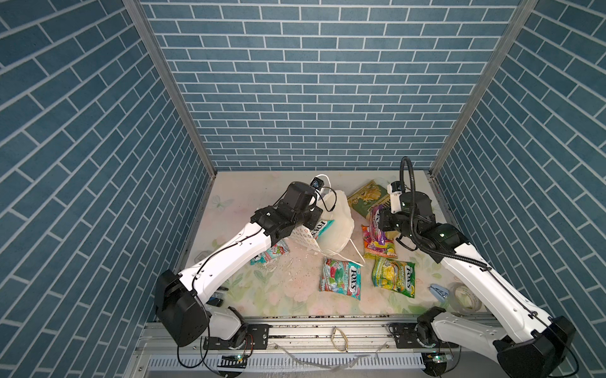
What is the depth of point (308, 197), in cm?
58.1
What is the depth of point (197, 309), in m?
0.405
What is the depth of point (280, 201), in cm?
58.2
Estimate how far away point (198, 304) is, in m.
0.399
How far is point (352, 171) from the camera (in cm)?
125.4
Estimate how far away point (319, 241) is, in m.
0.893
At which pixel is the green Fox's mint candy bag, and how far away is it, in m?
(281, 249), 0.927 m
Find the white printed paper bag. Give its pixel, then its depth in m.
(335, 241), 0.881 m
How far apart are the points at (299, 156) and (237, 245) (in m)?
0.777
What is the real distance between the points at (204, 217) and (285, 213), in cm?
66.0
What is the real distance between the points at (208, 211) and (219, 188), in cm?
13.8
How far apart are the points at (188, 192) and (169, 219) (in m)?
0.172
